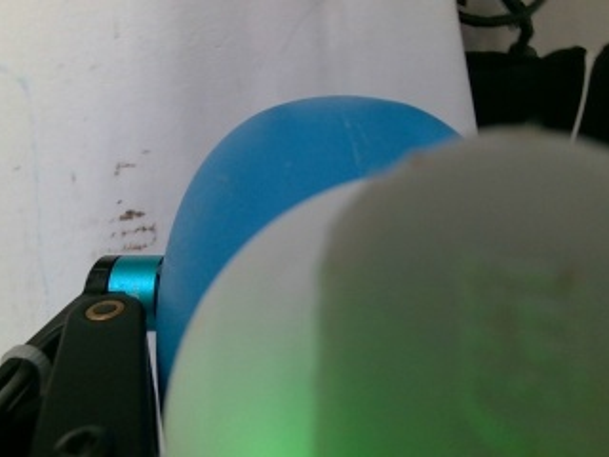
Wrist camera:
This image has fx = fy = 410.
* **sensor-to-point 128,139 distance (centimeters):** 27.3
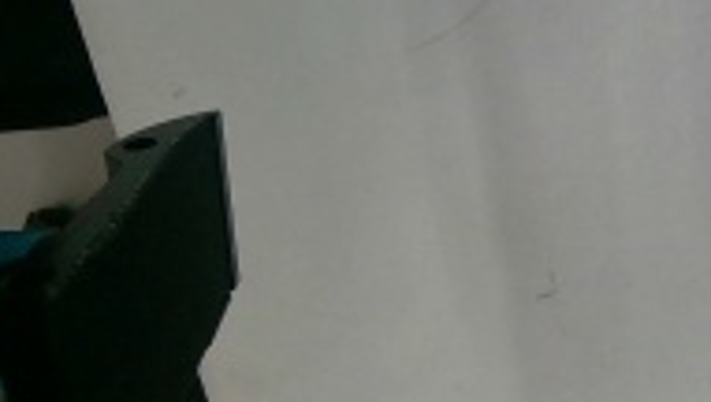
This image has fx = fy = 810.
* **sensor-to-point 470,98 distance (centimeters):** 20.1
